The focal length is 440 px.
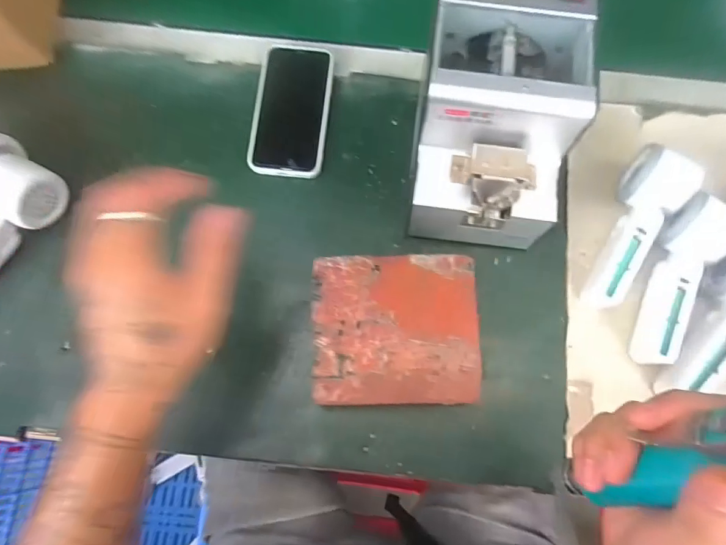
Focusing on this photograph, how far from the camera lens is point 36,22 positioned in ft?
1.669

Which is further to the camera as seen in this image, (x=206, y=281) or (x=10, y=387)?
(x=10, y=387)

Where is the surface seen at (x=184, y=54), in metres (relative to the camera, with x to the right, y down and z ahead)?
(-0.192, -0.235, 0.505)

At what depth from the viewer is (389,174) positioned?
1.536 feet

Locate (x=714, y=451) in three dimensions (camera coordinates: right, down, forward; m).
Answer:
(0.146, 0.074, 0.174)

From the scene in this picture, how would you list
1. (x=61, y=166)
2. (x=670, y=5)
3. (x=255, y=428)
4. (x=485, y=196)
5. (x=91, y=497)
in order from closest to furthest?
1. (x=91, y=497)
2. (x=485, y=196)
3. (x=255, y=428)
4. (x=61, y=166)
5. (x=670, y=5)

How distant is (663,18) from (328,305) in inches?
26.68

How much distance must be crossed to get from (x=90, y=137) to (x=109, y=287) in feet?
0.998

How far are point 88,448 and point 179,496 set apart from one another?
932mm

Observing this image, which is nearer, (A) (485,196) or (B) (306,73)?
(A) (485,196)

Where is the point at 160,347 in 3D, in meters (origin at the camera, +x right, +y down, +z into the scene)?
(-0.127, 0.048, 0.285)

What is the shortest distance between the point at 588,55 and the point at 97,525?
0.476 metres

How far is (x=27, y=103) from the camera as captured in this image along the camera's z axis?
1.685 feet

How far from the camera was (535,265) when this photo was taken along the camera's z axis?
0.437 metres

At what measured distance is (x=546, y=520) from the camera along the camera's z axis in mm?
508

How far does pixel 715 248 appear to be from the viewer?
1.304 ft

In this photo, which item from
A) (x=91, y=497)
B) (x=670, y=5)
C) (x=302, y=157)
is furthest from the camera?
(x=670, y=5)

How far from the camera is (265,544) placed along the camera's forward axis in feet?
1.708

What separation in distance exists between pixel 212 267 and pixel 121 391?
96mm

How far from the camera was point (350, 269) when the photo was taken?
0.399 metres

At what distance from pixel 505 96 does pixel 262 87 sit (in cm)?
27.6

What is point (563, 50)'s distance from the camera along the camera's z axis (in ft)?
1.234

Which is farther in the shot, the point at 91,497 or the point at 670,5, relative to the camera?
the point at 670,5
